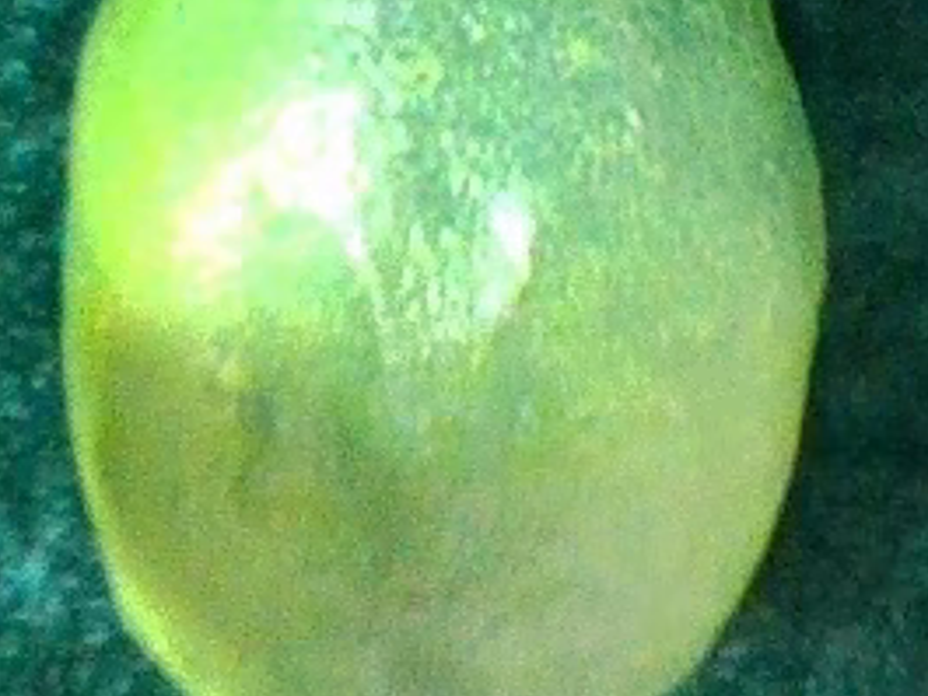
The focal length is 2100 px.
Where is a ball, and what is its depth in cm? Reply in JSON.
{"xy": [442, 267], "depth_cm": 14.6}
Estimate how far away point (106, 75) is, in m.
0.16
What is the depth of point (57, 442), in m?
0.22
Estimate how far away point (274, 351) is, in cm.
14.9
